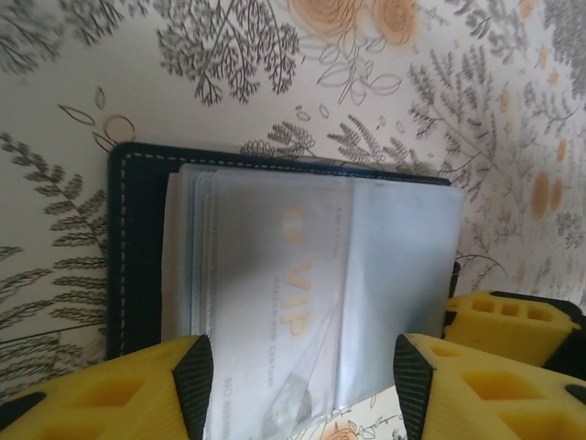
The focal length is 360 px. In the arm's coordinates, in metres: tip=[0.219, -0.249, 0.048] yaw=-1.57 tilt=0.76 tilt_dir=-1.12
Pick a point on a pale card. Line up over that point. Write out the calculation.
Pale card: at (284, 302)
Going straight down, the gripper lands at: (254, 324)
Error right in the image ≈ 0.011 m
Error up in the image ≈ 0.005 m
Image right, in the arm's axes = (cos(yaw), sin(yaw)) = (cos(-1.57), sin(-1.57)) = (0.001, -1.000)
Image up, in the arm's axes = (-sin(yaw), cos(yaw)) = (1.000, 0.001)
Move = error right · image right + error up · image up = 0.011 · (0.001, -1.000) + 0.005 · (1.000, 0.001) = (0.005, -0.011) m
Goal = tip + move = (0.219, -0.249) + (0.005, -0.011) = (0.224, -0.260) m
Length of the move = √(0.005² + (-0.011)²) = 0.012 m
Lined up before moving (within 0.02 m)? 0.012 < 0.02, so yes
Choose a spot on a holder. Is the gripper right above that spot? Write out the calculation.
Holder: at (137, 247)
Going straight down, the gripper lands at: (254, 324)
Error right in the image ≈ -0.030 m
Error up in the image ≈ 0.028 m
Image right, in the arm's axes = (cos(yaw), sin(yaw)) = (cos(-1.57), sin(-1.57)) = (0.001, -1.000)
Image up, in the arm's axes = (-sin(yaw), cos(yaw)) = (1.000, 0.001)
Move = error right · image right + error up · image up = -0.030 · (0.001, -1.000) + 0.028 · (1.000, 0.001) = (0.028, 0.030) m
Goal = tip + move = (0.219, -0.249) + (0.028, 0.030) = (0.247, -0.219) m
Length of the move = √(0.028² + 0.030²) = 0.041 m
Lined up (within 0.02 m)? 0.041 ≥ 0.02, so no
